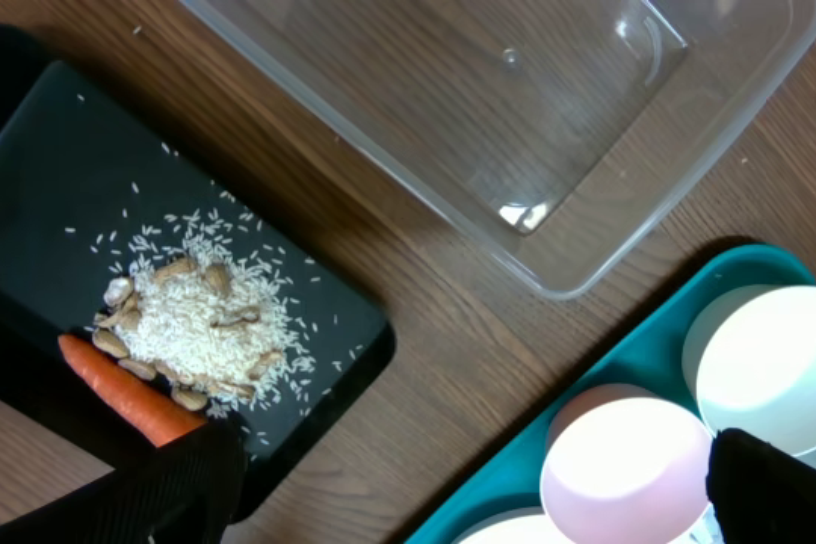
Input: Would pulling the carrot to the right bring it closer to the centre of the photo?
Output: yes
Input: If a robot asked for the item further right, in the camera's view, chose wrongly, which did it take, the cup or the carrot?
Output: the carrot
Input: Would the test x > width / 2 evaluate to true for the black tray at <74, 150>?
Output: no
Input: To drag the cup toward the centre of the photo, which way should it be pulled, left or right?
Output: left
